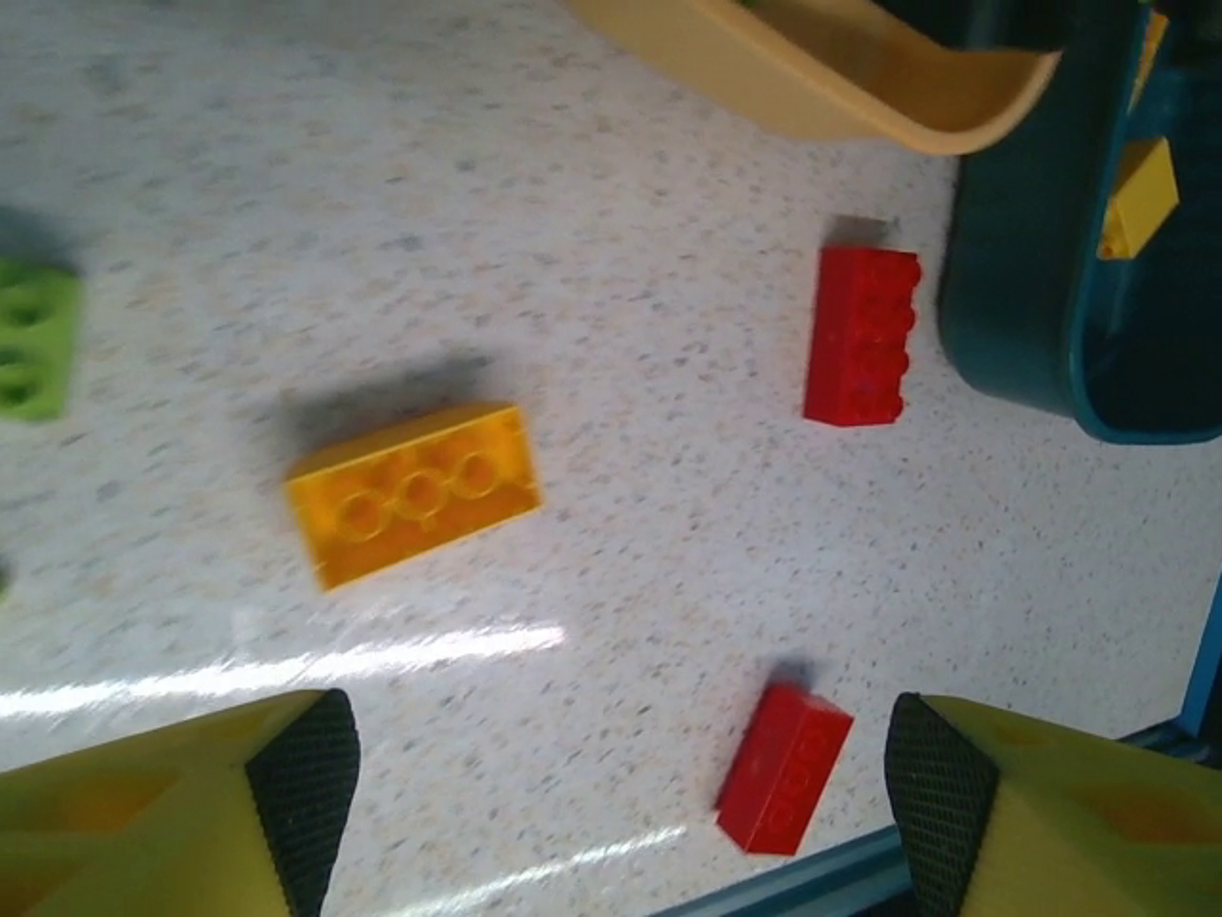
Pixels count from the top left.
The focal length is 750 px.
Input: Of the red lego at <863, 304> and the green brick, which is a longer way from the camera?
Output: the red lego
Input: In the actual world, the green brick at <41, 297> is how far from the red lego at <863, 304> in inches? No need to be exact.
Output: 9in
